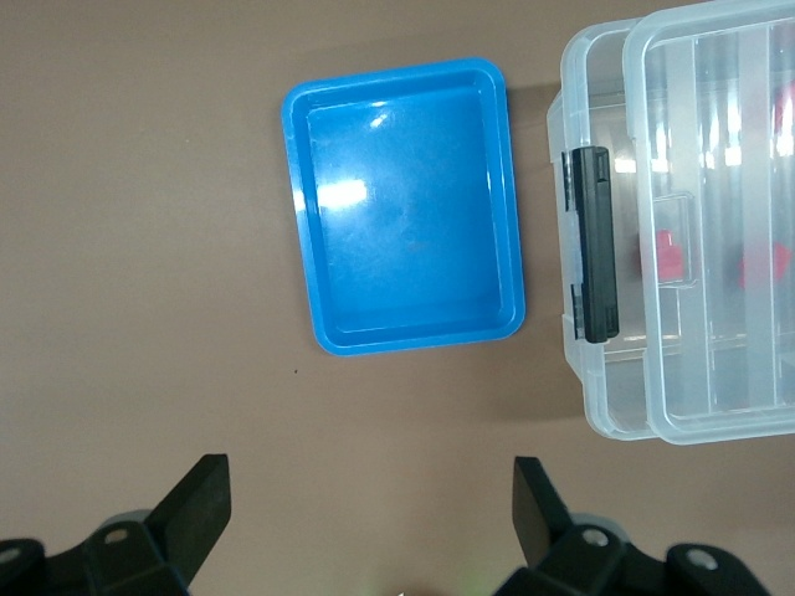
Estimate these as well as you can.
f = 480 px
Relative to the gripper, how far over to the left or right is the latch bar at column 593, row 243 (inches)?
right: 7.2

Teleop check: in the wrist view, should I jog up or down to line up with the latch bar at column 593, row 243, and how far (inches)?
up: 3.6

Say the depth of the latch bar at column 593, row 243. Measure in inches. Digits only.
17.1

